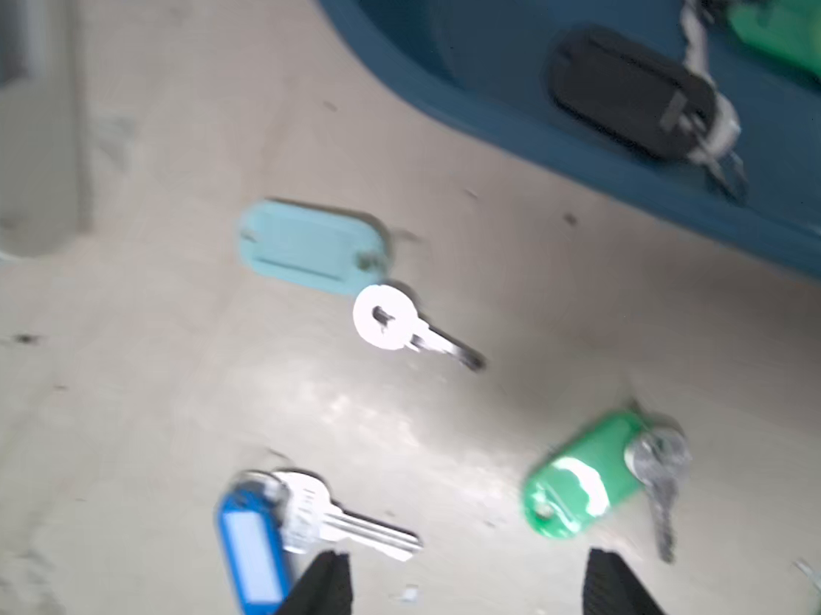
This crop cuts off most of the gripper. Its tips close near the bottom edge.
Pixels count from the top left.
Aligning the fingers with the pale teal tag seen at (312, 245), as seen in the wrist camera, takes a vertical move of 3.3 cm up.
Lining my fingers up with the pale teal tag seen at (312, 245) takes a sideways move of 5.0 cm left.
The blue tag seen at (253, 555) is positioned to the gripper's left.
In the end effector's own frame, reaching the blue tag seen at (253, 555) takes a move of 7.2 cm left, 5.6 cm down and 5.0 cm forward.
